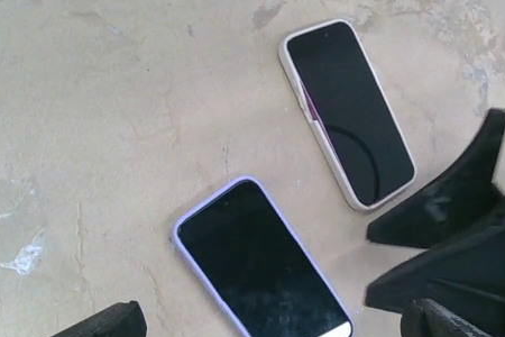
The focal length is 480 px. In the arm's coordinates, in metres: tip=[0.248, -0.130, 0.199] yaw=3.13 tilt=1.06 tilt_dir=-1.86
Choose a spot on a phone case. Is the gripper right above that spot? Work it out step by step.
Phone case: at (308, 109)
Going straight down, the gripper lands at: (157, 309)
Offset right in the image ≈ 0.105 m
Offset up in the image ≈ 0.155 m
Image right, in the arm's axes = (cos(yaw), sin(yaw)) = (cos(3.13), sin(3.13)) = (-1.000, 0.012)
Image up, in the arm's axes = (-sin(yaw), cos(yaw)) = (-0.012, -1.000)
Move = offset right * image right + offset up * image up = 0.105 * (-1.000, 0.012) + 0.155 * (-0.012, -1.000) = (-0.107, -0.154) m
New position = tip + move = (0.248, -0.130) + (-0.107, -0.154) = (0.141, -0.284) m
Distance to move = sqrt((-0.107)^2 + (-0.154)^2) = 0.188 m
Lined up (within 0.02 m)? 0.188 >= 0.02, so no
